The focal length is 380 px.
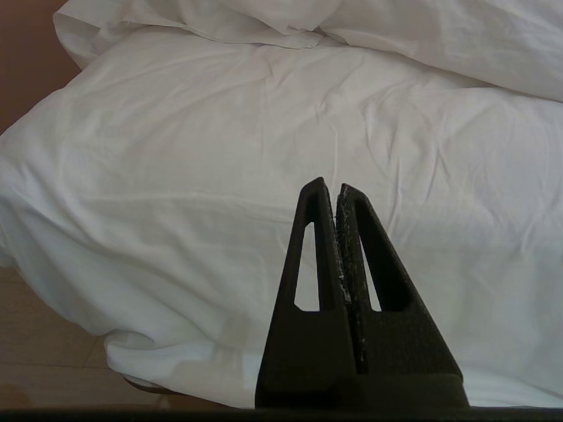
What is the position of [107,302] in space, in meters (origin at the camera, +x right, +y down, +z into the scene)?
(-0.178, 0.094, 0.401)

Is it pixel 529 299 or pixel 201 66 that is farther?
pixel 201 66

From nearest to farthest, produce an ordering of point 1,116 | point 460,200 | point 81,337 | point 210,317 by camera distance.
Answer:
point 460,200, point 210,317, point 81,337, point 1,116

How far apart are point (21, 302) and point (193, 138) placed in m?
0.83

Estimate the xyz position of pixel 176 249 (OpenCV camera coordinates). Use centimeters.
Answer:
(-9.3, 3.5, 34.7)

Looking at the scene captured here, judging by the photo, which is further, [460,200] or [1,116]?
[1,116]

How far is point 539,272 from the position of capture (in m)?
0.30

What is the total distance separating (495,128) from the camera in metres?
0.33

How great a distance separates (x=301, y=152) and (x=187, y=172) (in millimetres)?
101

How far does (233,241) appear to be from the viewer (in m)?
0.33

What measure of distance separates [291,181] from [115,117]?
19.7 cm

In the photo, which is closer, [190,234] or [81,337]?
[190,234]

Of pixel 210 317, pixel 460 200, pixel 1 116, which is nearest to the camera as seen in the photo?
pixel 460 200

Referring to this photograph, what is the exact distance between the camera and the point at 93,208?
0.35 metres

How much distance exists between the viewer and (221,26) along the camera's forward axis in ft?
1.71

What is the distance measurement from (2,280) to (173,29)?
80.6cm

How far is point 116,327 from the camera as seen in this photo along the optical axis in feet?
1.40

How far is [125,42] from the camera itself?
54.9cm

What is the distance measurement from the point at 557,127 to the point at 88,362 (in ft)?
2.94

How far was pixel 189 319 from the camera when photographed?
0.41 metres

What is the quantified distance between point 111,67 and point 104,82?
0.04 meters

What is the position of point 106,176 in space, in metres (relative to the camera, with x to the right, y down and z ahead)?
(-0.158, -0.031, 0.356)

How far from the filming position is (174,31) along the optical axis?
0.55 metres
